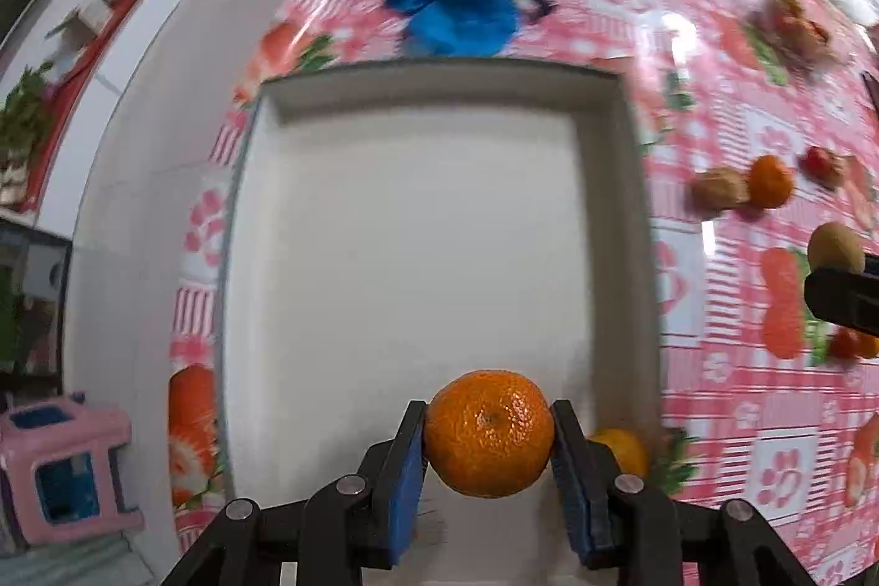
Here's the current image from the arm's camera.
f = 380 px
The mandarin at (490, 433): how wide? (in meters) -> 0.037
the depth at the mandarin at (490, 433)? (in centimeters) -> 9.6
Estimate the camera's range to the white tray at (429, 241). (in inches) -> 7.4
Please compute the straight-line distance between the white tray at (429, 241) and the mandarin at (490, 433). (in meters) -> 0.119
